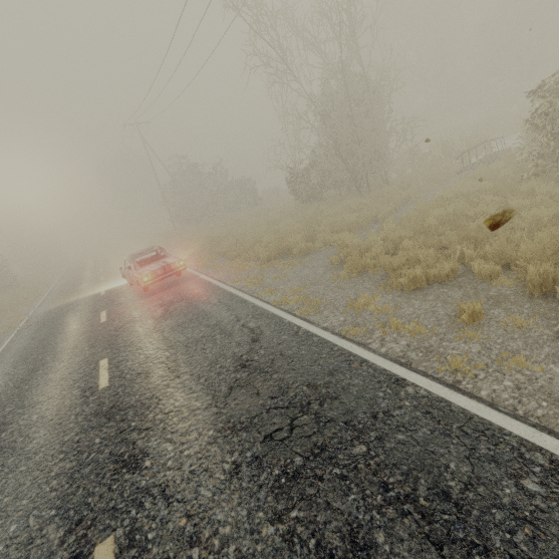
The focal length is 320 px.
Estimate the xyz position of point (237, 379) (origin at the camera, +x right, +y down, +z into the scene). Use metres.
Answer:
(-0.65, 1.56, 5.01)

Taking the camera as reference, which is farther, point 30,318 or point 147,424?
point 30,318

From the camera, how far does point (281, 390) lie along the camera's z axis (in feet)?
14.5

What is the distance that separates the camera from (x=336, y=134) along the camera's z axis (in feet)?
60.7

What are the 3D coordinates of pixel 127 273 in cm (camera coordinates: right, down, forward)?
(-620, -24, 1335)

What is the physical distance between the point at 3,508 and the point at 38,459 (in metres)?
0.74

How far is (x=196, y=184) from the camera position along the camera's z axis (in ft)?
107

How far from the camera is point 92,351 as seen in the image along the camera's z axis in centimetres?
819

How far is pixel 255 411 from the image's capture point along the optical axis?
418cm

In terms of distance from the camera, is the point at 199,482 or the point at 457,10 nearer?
the point at 199,482

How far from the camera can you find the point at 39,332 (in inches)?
477

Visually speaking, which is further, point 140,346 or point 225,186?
point 225,186

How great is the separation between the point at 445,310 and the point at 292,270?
540 centimetres

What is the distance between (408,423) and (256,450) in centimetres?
168

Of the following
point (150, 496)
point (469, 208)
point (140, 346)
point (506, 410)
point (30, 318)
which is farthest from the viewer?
point (30, 318)

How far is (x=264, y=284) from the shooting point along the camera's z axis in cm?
973

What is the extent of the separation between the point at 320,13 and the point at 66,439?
17625 millimetres

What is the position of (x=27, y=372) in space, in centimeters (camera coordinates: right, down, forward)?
(-645, 240, 841)

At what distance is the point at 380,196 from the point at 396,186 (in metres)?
1.89

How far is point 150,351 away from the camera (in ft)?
23.1

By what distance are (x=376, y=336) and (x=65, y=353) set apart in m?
8.19

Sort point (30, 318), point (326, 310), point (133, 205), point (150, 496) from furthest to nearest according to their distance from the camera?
point (133, 205) > point (30, 318) > point (326, 310) > point (150, 496)

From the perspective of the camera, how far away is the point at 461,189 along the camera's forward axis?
37.5ft
